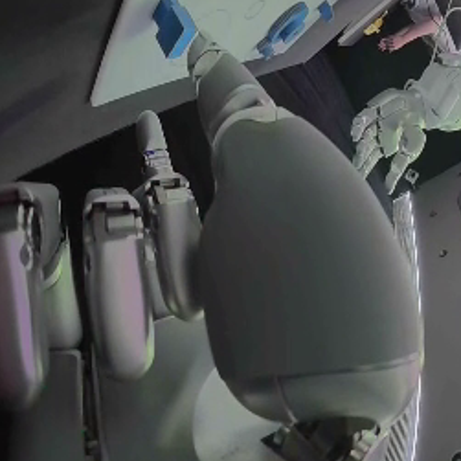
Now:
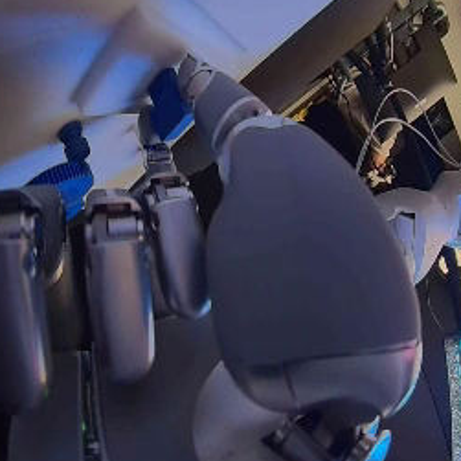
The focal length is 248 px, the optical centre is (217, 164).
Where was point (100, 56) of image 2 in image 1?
out of view
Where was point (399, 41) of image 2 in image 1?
out of view
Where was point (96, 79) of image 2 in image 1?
out of view
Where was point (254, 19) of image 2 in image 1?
out of view
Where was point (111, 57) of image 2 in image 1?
out of view
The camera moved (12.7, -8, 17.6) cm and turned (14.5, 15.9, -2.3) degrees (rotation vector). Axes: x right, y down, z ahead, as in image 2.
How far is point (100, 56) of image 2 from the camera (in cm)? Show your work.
Same point in image 1: out of view, so can't triangulate
Depth by eye: about 9.5 cm
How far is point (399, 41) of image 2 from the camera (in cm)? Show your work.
Same point in image 1: out of view, so can't triangulate
Depth by eye: about 104.2 cm
